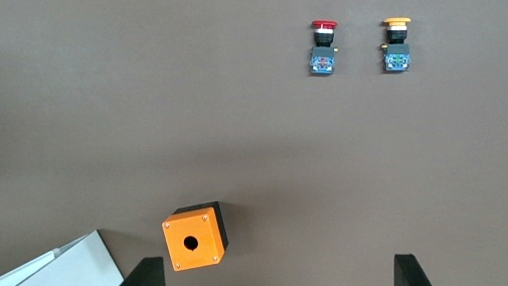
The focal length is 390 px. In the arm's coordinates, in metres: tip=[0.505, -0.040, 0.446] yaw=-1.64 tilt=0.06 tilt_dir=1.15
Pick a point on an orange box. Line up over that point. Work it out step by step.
Orange box: pixel (194, 230)
Spot straight below the gripper: (312, 131)
Error right in the image ~ -0.173 m
Error up in the image ~ -0.137 m
Image right, in the arm's axes = (cos(yaw), sin(yaw)) = (cos(-1.64), sin(-1.64)) = (-0.069, -0.998)
Image up, in the arm's axes = (-sin(yaw), cos(yaw)) = (0.998, -0.069)
Move = error right * image right + error up * image up = -0.173 * (-0.069, -0.998) + (-0.137) * (0.998, -0.069) = (-0.125, 0.182) m
Goal = tip + move = (0.505, -0.040) + (-0.125, 0.182) = (0.380, 0.142) m
Length of the move = sqrt((-0.125)**2 + 0.182**2) = 0.221 m
Lined up before the move (within 0.02 m)? 0.221 >= 0.02, so no
